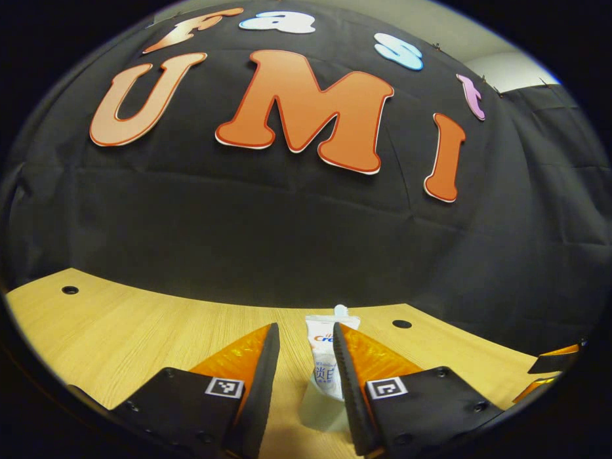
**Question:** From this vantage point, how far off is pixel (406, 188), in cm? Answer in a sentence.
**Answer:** That's 52.2 cm.

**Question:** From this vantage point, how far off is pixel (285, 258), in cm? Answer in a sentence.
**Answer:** That's 47.9 cm.

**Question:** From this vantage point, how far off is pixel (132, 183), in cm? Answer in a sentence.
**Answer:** That's 34.3 cm.

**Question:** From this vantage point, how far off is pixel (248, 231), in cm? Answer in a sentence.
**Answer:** That's 44.2 cm.

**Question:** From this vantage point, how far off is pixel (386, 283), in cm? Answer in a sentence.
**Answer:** That's 57.6 cm.

